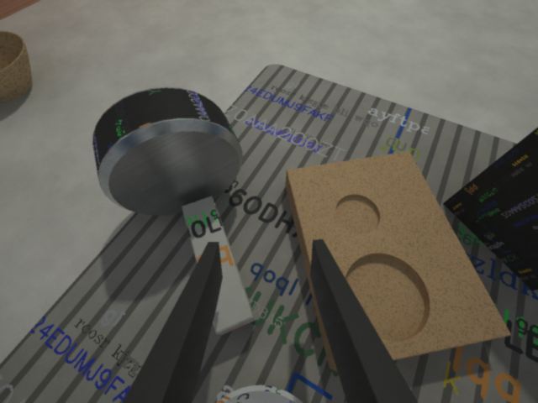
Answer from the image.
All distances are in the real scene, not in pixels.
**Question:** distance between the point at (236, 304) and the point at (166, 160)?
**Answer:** approximately 89mm

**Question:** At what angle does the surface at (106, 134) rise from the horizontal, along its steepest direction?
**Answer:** approximately 34°

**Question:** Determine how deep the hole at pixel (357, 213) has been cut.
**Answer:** approximately 4mm

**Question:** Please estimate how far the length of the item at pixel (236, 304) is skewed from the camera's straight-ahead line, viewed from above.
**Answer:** approximately 20°

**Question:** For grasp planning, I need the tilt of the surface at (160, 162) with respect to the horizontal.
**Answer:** approximately 90°

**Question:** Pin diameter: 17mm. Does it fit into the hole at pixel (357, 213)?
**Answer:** yes

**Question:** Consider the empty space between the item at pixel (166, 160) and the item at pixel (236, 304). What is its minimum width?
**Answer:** approximately 5mm

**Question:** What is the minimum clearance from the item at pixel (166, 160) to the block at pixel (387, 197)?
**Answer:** approximately 33mm

